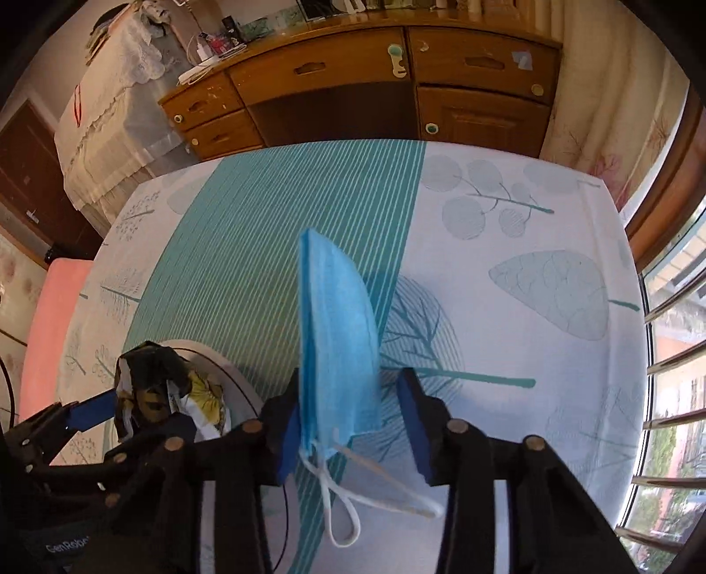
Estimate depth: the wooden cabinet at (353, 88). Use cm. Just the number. 50.6
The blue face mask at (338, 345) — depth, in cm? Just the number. 9.6
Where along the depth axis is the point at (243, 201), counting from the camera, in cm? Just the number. 21.0
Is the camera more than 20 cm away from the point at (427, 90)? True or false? True.
